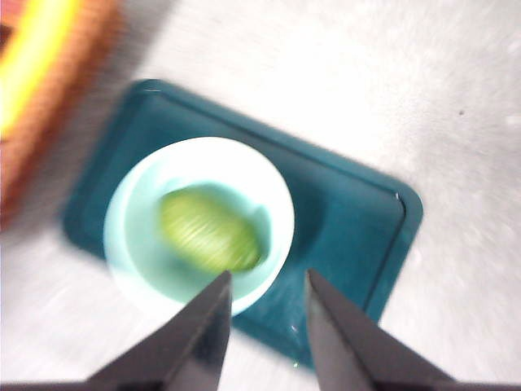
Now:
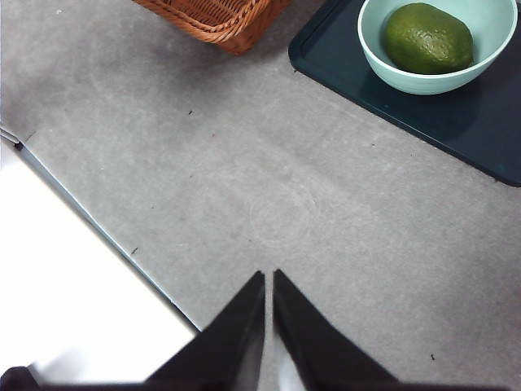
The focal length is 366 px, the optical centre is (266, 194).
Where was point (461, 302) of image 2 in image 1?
out of view
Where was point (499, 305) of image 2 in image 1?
out of view
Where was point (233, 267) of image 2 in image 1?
out of view
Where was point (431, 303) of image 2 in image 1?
out of view
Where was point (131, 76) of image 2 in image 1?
out of view
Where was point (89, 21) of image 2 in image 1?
out of view
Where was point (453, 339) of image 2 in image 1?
out of view
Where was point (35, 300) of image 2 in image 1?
out of view
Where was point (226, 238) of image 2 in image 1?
out of view
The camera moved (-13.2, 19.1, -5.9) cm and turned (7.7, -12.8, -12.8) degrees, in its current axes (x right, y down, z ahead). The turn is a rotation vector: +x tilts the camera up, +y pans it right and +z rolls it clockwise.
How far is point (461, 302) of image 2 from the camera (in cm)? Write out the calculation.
Same point in image 1: out of view, so can't triangulate
Depth by eye ≈ 27.6 cm
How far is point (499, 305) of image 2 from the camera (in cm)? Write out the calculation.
Same point in image 1: out of view, so can't triangulate
Depth by eye ≈ 26.9 cm
